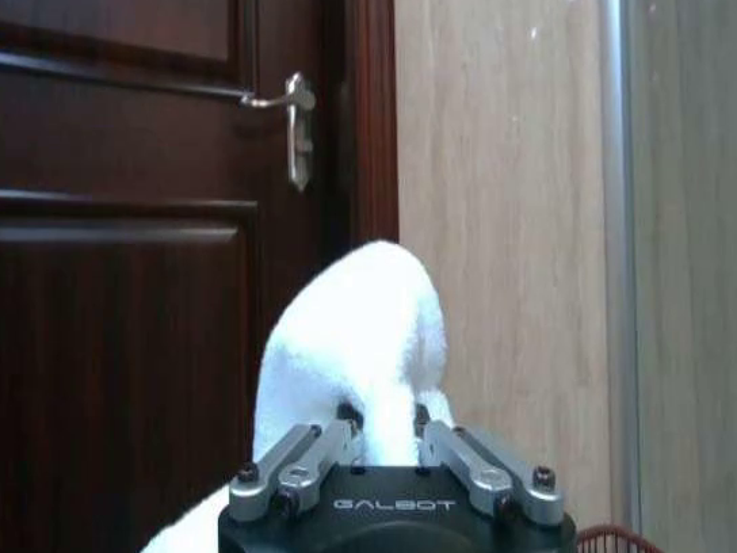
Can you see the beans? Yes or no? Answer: No
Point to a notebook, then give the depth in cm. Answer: Notebook not found
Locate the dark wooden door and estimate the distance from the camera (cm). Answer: (80, 212), 60 cm
